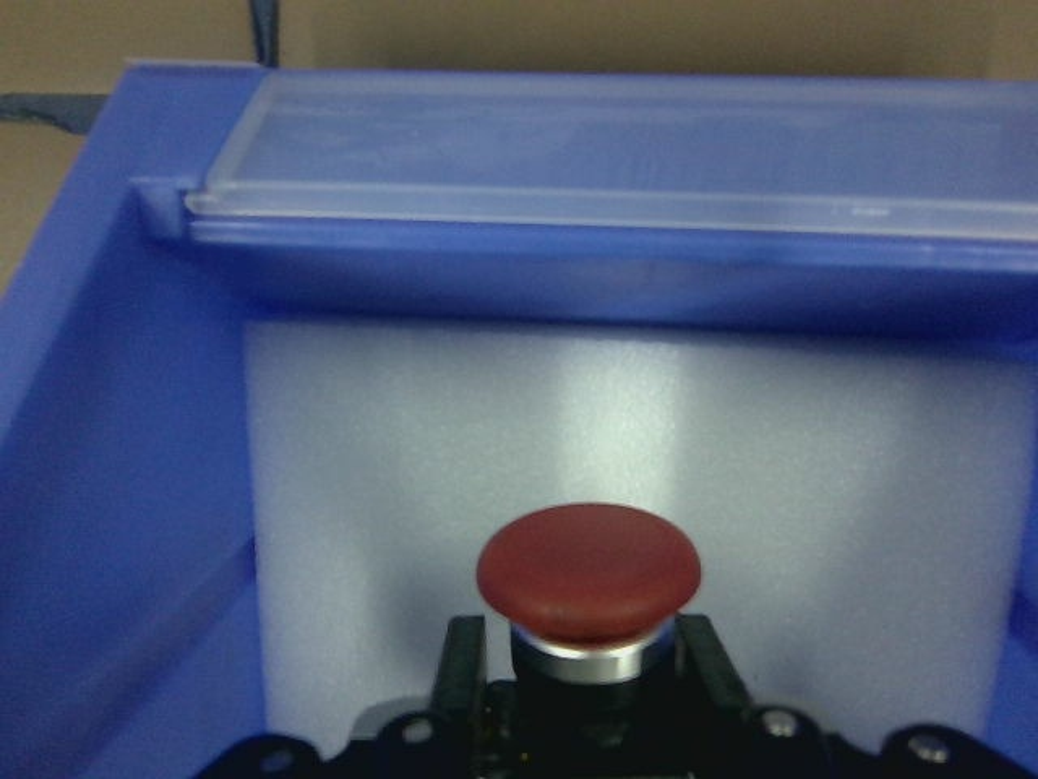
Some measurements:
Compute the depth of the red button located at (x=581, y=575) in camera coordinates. About 13.4 cm
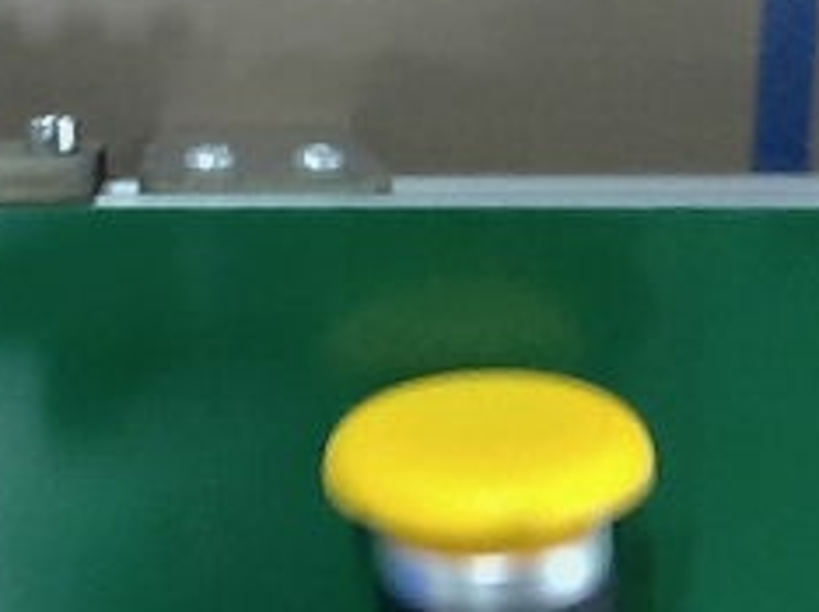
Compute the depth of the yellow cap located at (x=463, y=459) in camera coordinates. About 21.1 cm
